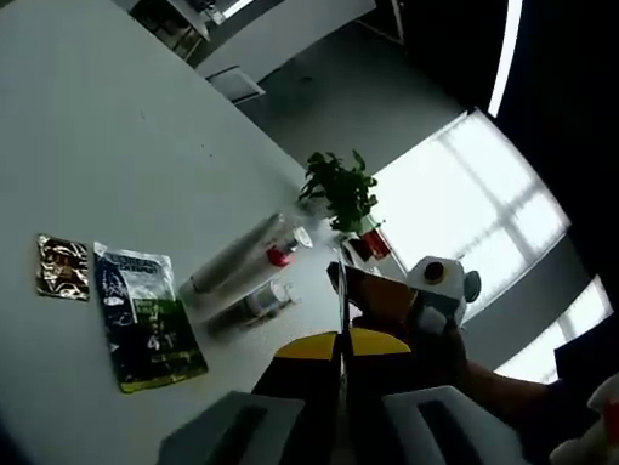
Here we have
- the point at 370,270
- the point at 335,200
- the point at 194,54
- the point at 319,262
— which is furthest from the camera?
the point at 194,54

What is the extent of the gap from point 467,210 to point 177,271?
259.5 centimetres

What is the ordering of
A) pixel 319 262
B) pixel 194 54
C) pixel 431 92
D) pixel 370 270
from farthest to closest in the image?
pixel 431 92
pixel 194 54
pixel 370 270
pixel 319 262

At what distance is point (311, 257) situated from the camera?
833mm

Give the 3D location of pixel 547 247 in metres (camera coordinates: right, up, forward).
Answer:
(2.426, -0.220, 1.781)

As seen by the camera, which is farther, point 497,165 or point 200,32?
point 497,165

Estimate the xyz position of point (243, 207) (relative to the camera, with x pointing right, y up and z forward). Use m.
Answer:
(-0.166, 0.062, 0.626)

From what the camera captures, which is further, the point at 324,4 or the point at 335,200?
the point at 324,4

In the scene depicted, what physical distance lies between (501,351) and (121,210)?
2.825 metres

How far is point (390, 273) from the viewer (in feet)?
7.789

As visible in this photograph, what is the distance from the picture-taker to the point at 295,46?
97.21 inches

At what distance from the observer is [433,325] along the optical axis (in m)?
0.186

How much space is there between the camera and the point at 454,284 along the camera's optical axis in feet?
0.766

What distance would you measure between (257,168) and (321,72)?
2.886 metres

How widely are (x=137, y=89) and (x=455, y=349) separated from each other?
75.1cm

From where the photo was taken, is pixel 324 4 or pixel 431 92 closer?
pixel 324 4

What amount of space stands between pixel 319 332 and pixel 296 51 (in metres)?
3.109

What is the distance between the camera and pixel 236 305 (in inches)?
11.44

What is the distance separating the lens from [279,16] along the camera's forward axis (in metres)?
2.004

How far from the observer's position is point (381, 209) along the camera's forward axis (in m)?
2.556

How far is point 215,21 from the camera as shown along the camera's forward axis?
339.9 centimetres

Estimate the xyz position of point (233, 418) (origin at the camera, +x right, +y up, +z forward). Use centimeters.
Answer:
(-2.1, -4.8, 5.2)

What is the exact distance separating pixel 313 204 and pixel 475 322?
6.520 ft
